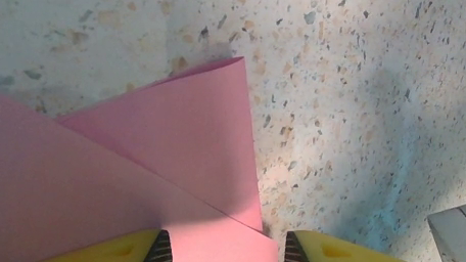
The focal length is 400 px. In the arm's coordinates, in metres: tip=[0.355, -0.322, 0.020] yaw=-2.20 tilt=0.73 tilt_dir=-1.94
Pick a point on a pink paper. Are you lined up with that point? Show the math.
Pink paper: pixel (6, 191)
Going straight down, the gripper lands at: (199, 228)
Gap right in the image ≈ -0.040 m
Gap up in the image ≈ 0.025 m
Image right, in the arm's axes = (cos(yaw), sin(yaw)) = (cos(-2.20), sin(-2.20)) = (-0.589, -0.808)
Image up, in the arm's axes = (-sin(yaw), cos(yaw)) = (0.808, -0.589)
Move = gap right * image right + gap up * image up = -0.040 * (-0.589, -0.808) + 0.025 * (0.808, -0.589) = (0.044, 0.018) m
Target = tip + move = (0.355, -0.322) + (0.044, 0.018) = (0.399, -0.304) m
Distance to move = sqrt(0.044^2 + 0.018^2) = 0.048 m
Lined up (within 0.02 m)? 0.048 >= 0.02, so no
